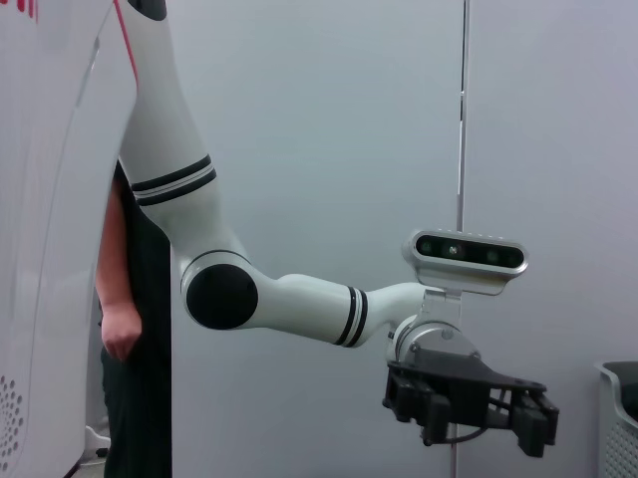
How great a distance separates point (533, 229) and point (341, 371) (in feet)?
1.02

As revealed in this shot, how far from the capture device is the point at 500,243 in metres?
0.52

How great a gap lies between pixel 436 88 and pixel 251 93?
239 millimetres

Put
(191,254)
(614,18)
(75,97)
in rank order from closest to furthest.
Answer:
(75,97)
(191,254)
(614,18)

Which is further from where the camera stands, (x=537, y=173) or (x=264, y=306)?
(x=537, y=173)

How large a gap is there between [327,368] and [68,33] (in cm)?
60.2

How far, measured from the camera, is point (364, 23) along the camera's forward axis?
0.78 m

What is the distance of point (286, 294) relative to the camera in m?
0.53

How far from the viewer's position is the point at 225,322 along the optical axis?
517 millimetres

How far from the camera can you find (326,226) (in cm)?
79.0

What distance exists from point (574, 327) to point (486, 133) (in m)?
0.28

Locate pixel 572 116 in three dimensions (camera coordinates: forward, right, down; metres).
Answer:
(0.770, 0.312, -0.158)

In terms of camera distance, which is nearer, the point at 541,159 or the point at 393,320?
the point at 393,320

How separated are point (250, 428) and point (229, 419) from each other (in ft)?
0.10

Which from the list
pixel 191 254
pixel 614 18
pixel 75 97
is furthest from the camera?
pixel 614 18

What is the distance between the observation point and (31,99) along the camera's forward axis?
256 mm

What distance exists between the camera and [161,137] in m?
0.48

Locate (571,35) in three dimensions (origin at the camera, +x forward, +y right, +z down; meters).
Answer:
(0.764, 0.308, -0.258)

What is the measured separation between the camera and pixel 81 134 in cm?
31.4

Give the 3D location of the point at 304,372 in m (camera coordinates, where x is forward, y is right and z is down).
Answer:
(0.812, -0.029, 0.178)

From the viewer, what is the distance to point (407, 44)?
776mm

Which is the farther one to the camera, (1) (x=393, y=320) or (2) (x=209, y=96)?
(2) (x=209, y=96)

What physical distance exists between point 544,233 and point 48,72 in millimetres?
653
